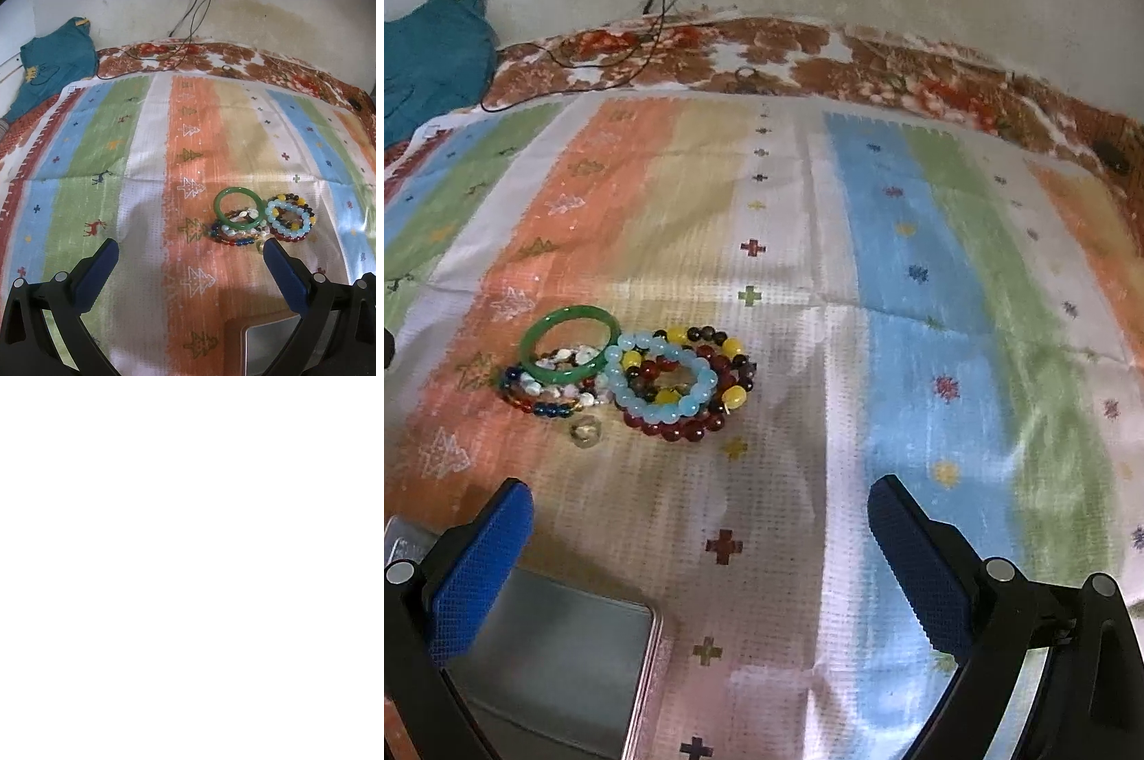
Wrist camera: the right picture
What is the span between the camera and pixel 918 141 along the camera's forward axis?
49.2 centimetres

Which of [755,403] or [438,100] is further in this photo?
[438,100]

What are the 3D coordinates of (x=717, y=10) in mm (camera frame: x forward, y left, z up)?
(623, 64, 765)

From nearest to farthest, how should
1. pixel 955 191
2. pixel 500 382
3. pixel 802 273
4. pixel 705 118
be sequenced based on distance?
pixel 500 382, pixel 802 273, pixel 955 191, pixel 705 118

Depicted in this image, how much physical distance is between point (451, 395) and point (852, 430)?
0.904ft

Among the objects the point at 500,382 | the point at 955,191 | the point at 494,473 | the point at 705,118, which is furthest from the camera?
the point at 705,118

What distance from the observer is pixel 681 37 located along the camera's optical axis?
2.045 feet

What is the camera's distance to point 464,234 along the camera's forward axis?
0.33m

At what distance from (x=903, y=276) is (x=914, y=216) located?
9.7 centimetres

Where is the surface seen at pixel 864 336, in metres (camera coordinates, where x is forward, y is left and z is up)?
(0.289, -0.071, 0.030)

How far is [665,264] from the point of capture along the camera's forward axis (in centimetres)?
31.7

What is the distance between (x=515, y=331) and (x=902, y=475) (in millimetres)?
289

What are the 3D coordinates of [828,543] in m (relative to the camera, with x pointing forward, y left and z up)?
(0.213, -0.036, -0.086)

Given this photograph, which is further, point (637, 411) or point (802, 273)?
point (802, 273)

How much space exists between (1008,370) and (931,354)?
72 mm

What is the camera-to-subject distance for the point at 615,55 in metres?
0.59

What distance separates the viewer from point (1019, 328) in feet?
1.04

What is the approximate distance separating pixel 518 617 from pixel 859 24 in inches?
39.99

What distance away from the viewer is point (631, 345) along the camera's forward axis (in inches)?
10.25

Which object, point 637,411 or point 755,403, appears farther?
point 755,403

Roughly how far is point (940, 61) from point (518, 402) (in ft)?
2.94

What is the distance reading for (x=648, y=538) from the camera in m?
0.21

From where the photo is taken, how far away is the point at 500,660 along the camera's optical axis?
116 millimetres
